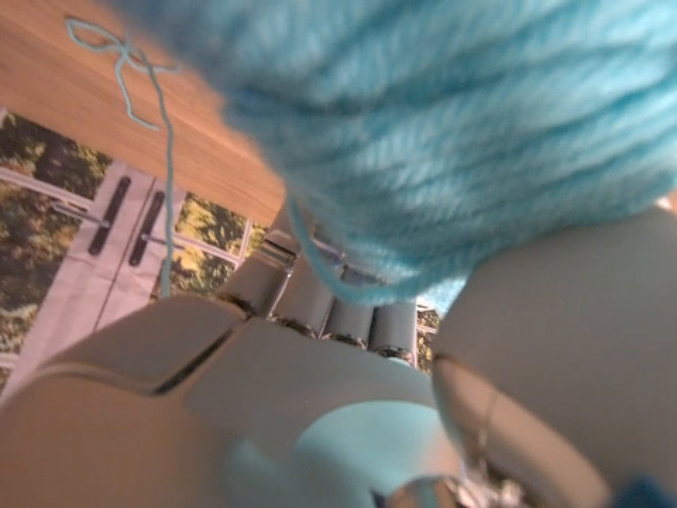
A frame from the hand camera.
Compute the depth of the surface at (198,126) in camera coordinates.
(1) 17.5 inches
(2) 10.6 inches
1
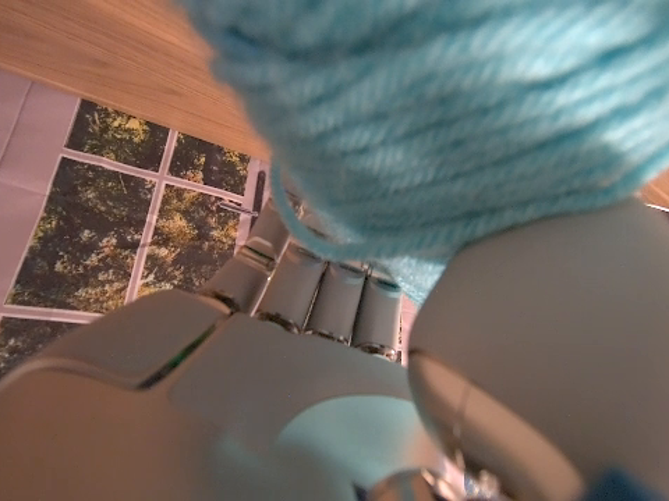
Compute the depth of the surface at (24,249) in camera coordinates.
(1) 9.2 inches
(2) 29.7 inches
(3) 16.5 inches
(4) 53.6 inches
3
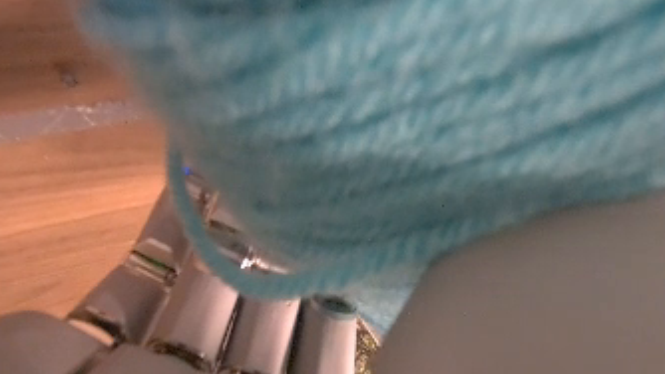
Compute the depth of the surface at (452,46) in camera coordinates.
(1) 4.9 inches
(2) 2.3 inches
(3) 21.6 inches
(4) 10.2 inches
2
